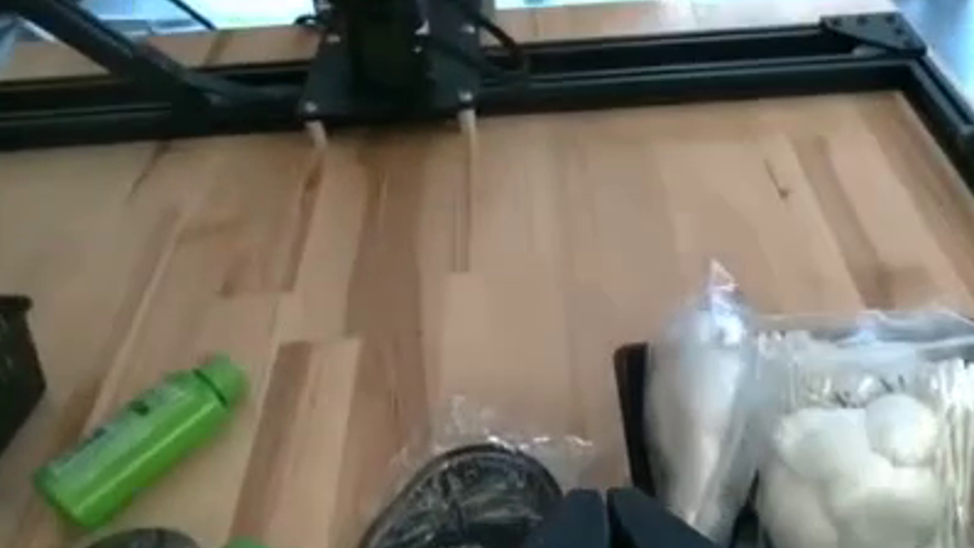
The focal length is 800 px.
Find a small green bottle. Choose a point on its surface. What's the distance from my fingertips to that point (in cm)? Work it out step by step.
Where the fingertips would meet: pixel (616, 514), depth ≈ 10.9 cm
Small green bottle: pixel (162, 426), depth ≈ 35.6 cm
Ahead = object depth - fingertip depth = 35.6 - 10.9 = 24.7 cm
Right of the fingertips ≈ -18.0 cm
Down from the fingertips ≈ 0.3 cm
Distance = √(ahead² + right² + down²) = √(24.7² + (-18.0)² + 0.3²) = 30.6 cm
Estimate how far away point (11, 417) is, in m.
0.380
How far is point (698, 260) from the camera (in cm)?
45.1
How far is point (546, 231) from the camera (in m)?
0.477
